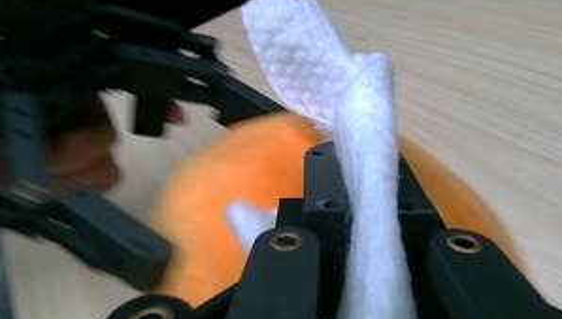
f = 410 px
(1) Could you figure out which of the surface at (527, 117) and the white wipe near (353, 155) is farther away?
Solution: surface at (527, 117)
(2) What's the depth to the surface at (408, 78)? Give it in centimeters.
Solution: 33
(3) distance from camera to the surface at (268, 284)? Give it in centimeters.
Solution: 6
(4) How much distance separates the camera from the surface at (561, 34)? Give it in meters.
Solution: 0.32
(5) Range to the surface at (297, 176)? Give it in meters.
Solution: 0.12
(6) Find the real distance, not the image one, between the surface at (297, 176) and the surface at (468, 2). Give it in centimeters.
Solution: 38
